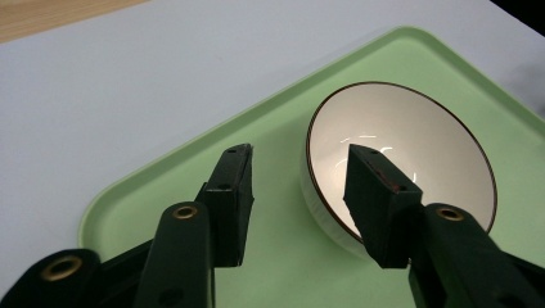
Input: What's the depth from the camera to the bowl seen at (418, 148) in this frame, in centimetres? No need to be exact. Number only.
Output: 20
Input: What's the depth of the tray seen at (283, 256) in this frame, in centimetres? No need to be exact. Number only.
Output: 19
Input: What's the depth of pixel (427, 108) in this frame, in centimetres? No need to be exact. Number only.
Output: 19
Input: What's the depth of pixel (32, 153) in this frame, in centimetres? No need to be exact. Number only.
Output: 20
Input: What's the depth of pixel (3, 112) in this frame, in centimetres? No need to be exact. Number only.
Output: 21
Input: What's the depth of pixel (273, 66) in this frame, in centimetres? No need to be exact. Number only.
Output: 27
